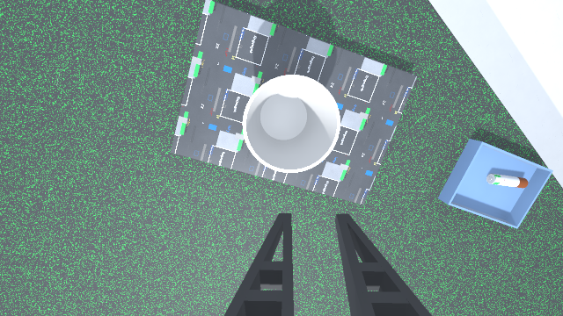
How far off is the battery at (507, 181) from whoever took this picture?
roughly 0.360 meters
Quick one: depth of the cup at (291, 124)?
roughly 0.309 meters
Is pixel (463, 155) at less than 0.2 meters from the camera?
no
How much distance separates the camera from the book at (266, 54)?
roughly 0.292 meters
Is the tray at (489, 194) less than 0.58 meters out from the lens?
yes
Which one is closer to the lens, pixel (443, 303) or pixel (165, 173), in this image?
pixel (165, 173)
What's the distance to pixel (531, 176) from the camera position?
roughly 0.378 meters
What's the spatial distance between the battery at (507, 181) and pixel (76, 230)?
roughly 0.568 meters
